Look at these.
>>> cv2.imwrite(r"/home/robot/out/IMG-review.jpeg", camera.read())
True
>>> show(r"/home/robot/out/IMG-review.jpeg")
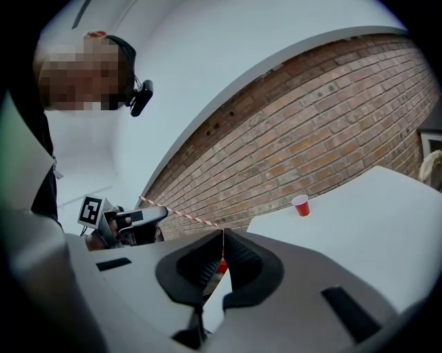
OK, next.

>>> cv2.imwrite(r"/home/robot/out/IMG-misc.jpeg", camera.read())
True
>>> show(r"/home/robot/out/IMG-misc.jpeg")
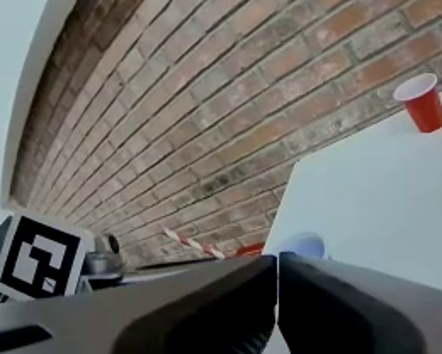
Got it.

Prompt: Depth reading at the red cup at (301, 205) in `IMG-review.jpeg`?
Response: Roughly 38.2 cm from the viewpoint.

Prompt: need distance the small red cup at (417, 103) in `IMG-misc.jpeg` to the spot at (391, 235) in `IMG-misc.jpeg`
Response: About 20.9 cm apart.

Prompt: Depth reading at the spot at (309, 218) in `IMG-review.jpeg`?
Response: About 36.8 cm.

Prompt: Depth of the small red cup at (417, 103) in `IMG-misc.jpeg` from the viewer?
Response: 30.7 cm.

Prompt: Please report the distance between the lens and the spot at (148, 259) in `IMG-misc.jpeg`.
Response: About 139.1 cm from the camera.

